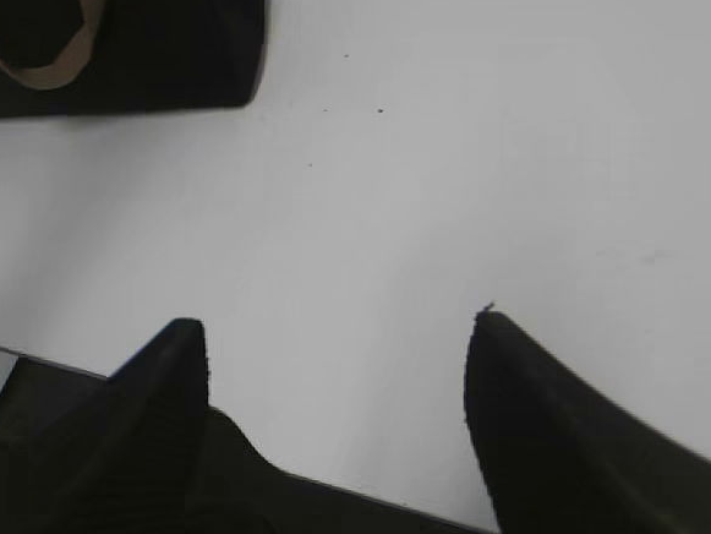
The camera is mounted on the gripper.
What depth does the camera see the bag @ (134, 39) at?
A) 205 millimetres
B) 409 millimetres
B)
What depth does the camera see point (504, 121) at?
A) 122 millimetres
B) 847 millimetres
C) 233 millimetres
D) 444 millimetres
D)
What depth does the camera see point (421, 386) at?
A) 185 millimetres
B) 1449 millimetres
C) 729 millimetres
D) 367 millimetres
D)
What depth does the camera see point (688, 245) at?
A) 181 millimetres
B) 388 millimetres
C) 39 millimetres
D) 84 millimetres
B)
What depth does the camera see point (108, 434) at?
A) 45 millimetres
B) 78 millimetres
B)
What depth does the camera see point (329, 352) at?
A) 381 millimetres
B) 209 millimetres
A)
